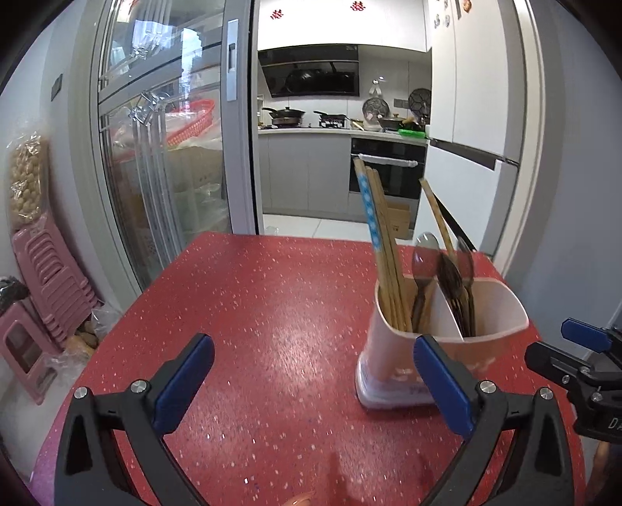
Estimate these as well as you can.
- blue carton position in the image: not in view
